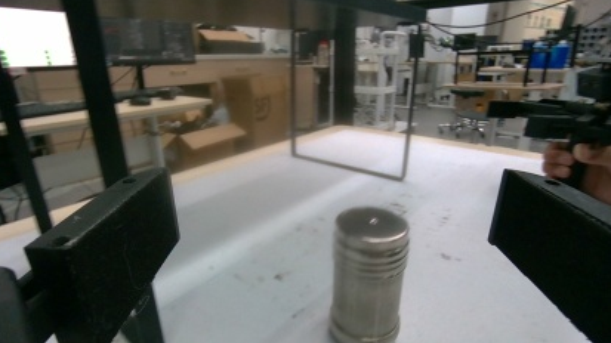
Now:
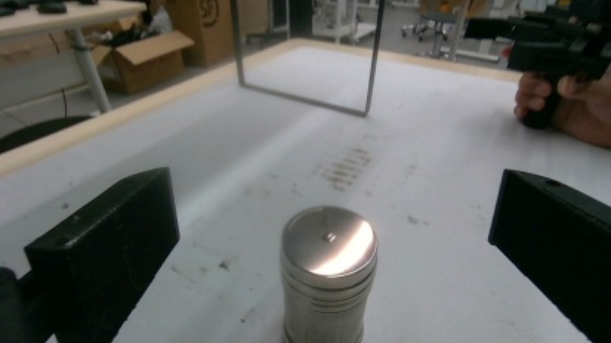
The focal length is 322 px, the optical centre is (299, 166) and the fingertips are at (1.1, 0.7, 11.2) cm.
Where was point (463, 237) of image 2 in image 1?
[494, 272]
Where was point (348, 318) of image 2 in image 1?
[386, 289]
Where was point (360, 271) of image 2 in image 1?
[395, 240]
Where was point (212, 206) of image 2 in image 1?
[268, 236]
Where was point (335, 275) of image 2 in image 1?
[376, 240]
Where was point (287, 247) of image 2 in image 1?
[342, 224]
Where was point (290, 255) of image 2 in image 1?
[344, 227]
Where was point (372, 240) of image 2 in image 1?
[404, 227]
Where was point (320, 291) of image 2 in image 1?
[364, 256]
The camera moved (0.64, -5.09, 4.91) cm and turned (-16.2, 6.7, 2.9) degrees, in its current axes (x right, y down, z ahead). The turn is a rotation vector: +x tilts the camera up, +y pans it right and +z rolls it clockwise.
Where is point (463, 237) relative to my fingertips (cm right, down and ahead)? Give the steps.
Same point in image 1: (494, 272)
Lens distortion: small
Corrected for the turn = (494, 272) rotated by (16.2, -6.7, -2.9) degrees = (441, 166)
Disparity in y = 166 - 237 = -71 px
Pixels from centre = 166 - 166 = 0 px
Depth = (focal length * move down - pixels from centre * move ahead) / disparity = (322 * (-5.09) - 0 * 4.91) / (-71) = (-1638.98 - 0) / (-71) = -1638.98 / (-71) = 23.1 cm
Right of the camera = (x - centre x) * depth / focal length = (463 - 299) * 23.1 / 322 = 11.8 cm
Down from the camera = (y - centre y) * depth / focal length = (237 - 166) * 23.1 / 322 = 5.1 cm
Offset = (right, down, depth) - fingertips = (11.8, 5.1, 23.1) - (1.1, 0.7, 11.2) = (10.7, 4.4, 11.9) cm
Between the fingers? no
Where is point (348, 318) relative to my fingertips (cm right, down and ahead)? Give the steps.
Same point in image 1: (386, 289)
Lens distortion: small
Corrected for the turn = (386, 289) rotated by (16.2, -6.7, -2.9) degrees = (346, 188)
Disparity in y = 188 - 318 = -130 px
Pixels from centre = 188 - 166 = 22 px
Depth = (focal length * move down - pixels from centre * move ahead) / disparity = (322 * (-5.09) - 22 * 4.91) / (-130) = (-1638.98 - 108.02) / (-130) = -1747 / (-130) = 13.4 cm
Right of the camera = (x - centre x) * depth / focal length = (348 - 299) * 13.4 / 322 = 2.0 cm
Down from the camera = (y - centre y) * depth / focal length = (318 - 166) * 13.4 / 322 = 6.3 cm
Offset = (right, down, depth) - fingertips = (2.0, 6.3, 13.4) - (1.1, 0.7, 11.2) = (0.9, 5.6, 2.2) cm
Between the fingers? no
